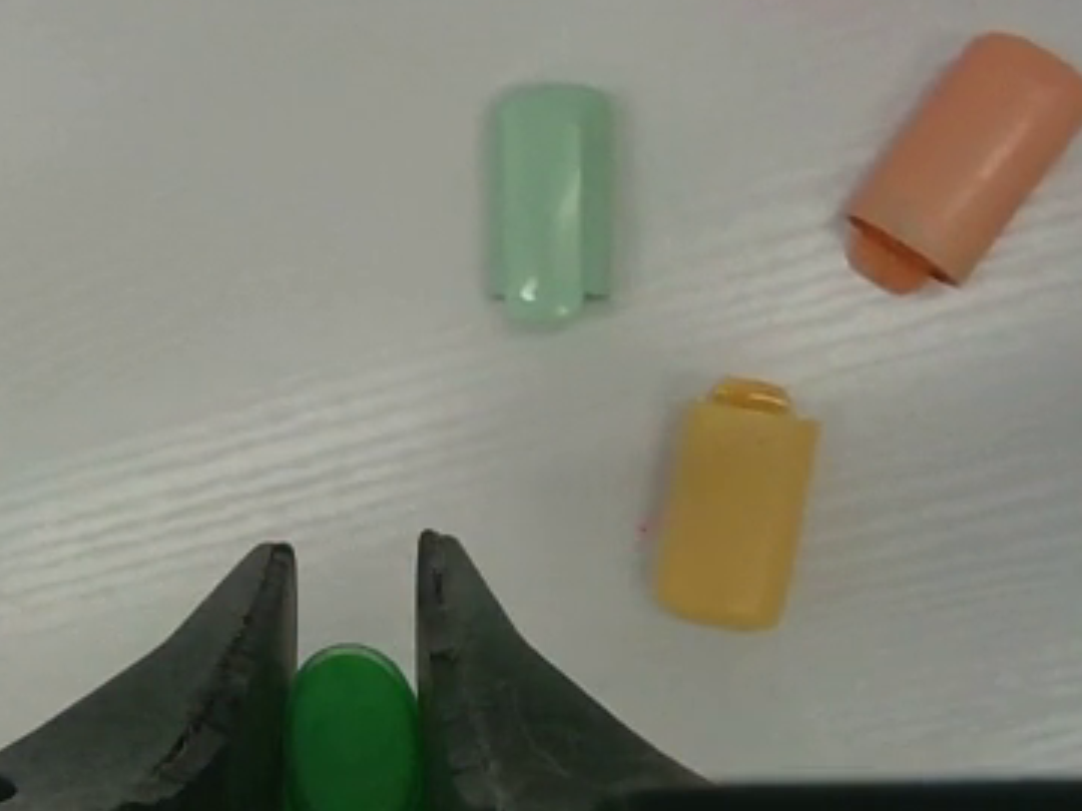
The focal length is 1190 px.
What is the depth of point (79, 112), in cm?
25.7
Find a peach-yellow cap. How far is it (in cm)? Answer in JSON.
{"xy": [1011, 106], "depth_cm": 20.0}
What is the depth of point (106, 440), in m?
0.256
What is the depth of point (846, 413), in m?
0.222
